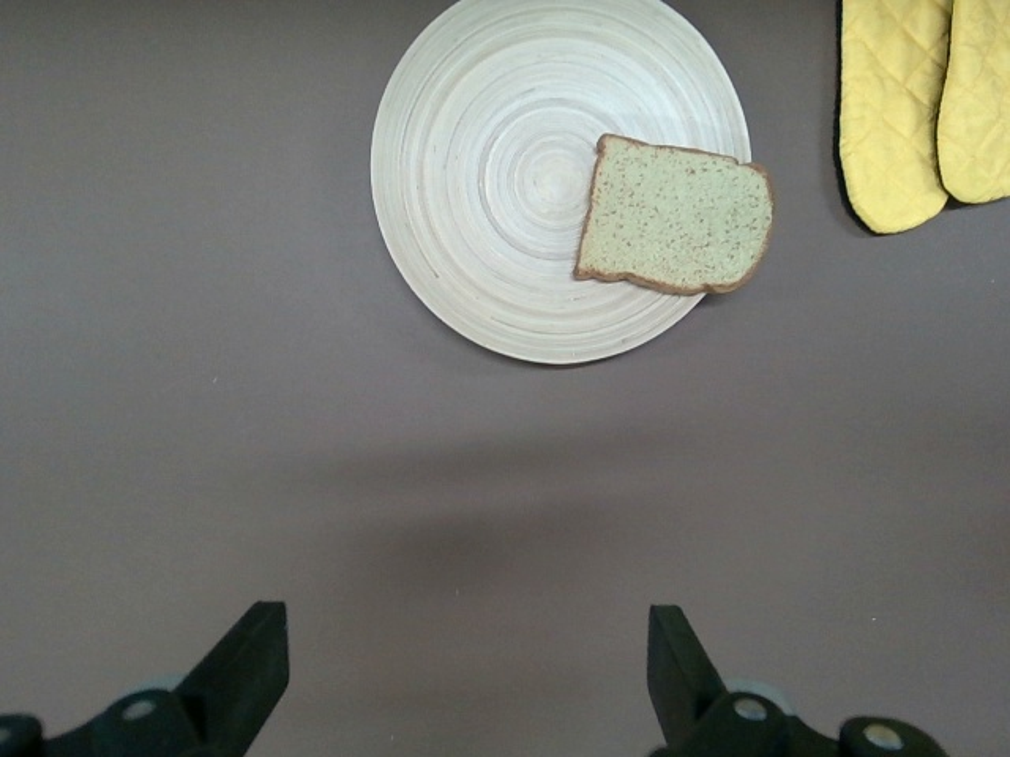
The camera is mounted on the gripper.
Depth reading at the bread at x=679, y=220? Answer in m. No need to be exact.
0.48 metres

How wide must the gripper open to fit around the bread at x=679, y=220? Answer in m. No need to be exact.
0.14 metres

Looking at this photo, what's the depth of the plate at x=499, y=103? Answer in m. No need to be exact.
0.50 metres

